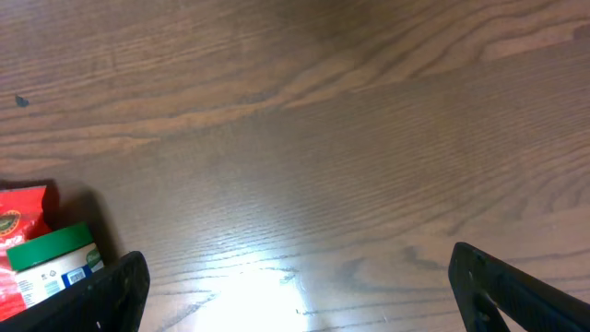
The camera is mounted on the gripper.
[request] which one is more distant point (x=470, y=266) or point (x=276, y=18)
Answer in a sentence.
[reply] Point (x=276, y=18) is farther.
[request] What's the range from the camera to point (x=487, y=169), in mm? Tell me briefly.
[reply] 327 mm from the camera.
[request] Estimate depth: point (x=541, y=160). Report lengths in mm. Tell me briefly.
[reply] 327 mm.
